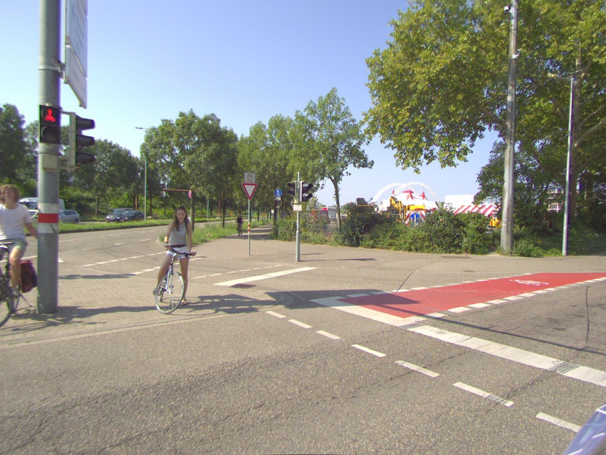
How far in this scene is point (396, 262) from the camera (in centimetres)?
1444

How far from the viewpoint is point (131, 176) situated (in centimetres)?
6073

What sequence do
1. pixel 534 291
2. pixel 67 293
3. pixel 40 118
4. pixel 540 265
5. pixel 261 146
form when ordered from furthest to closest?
1. pixel 261 146
2. pixel 540 265
3. pixel 534 291
4. pixel 67 293
5. pixel 40 118

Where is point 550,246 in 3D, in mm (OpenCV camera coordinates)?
(12055, 891, 18227)

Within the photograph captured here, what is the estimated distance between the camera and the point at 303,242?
22.2 m

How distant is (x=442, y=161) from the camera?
1917 centimetres

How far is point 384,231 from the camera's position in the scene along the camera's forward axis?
19.7 meters

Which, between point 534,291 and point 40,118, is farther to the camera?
point 534,291

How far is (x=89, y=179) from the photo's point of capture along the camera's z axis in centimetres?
4961

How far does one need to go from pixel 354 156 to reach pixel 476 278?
11.7m

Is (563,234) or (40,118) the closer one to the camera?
(40,118)

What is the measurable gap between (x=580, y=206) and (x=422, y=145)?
42.7 ft

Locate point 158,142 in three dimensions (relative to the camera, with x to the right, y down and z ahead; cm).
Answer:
(-969, -548, 2519)

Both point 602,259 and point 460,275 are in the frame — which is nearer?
point 460,275

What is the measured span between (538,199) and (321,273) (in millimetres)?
15033

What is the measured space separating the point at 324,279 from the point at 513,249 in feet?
38.0

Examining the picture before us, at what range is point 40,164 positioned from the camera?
4564cm

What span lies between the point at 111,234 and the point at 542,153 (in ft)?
89.7

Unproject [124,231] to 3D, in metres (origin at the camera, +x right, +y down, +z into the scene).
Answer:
(-13.77, 0.28, 29.18)

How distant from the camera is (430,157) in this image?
20.6 meters

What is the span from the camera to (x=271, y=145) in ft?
94.3

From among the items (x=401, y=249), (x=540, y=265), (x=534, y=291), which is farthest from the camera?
(x=401, y=249)

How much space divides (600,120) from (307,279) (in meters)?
21.2
